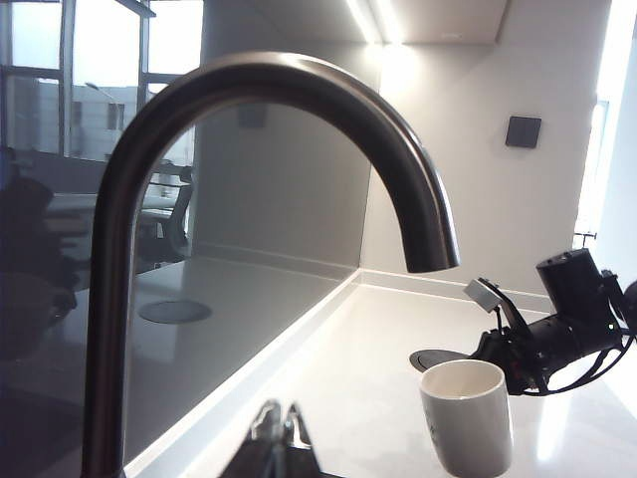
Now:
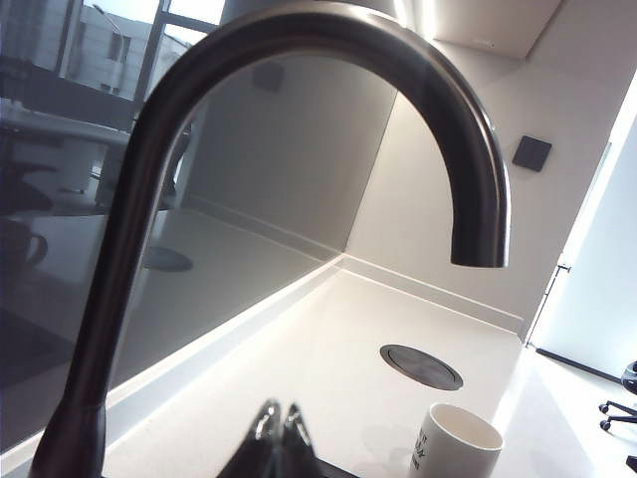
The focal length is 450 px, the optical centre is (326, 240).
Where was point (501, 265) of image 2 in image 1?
[454, 264]
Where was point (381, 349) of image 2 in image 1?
[410, 357]
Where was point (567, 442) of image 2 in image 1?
[617, 415]
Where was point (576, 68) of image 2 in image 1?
[548, 39]
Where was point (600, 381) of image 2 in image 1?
out of view
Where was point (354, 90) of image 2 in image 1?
hidden
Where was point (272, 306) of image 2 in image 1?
[293, 336]
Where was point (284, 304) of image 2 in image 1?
[306, 331]
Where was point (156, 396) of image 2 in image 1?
[190, 449]
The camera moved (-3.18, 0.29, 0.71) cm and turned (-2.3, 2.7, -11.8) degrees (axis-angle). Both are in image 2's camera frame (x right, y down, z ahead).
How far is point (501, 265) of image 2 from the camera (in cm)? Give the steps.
Match in image 1: (454, 264)
Lens distortion: small
With the camera's turn undone = (454, 264) rotated by (2.3, -2.7, 11.8) degrees = (426, 269)
Parallax in x = 426 − 501 = -75 px
Pixels from centre = 426 − 326 = 100 px
Depth = (focal length × move right − pixels from centre × move ahead) ÷ parallax = (450 × (-3.18) − 100 × 0.71) ÷ (-75) = (-1431 − 71) ÷ (-75) = -1502 ÷ (-75) = 20.0 cm
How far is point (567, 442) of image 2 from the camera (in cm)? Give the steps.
Match in image 1: (617, 415)
Lens distortion: small
With the camera's turn undone = (617, 415) rotated by (2.3, -2.7, 11.8) degrees = (546, 441)
Parallax in x = 546 − 567 = -21 px
Pixels from centre = 546 − 326 = 220 px
Depth = (focal length × move right − pixels from centre × move ahead) ÷ parallax = (450 × (-3.18) − 220 × 0.71) ÷ (-21) = (-1431 − 156.2) ÷ (-21) = -1587.2 ÷ (-21) = 75.6 cm
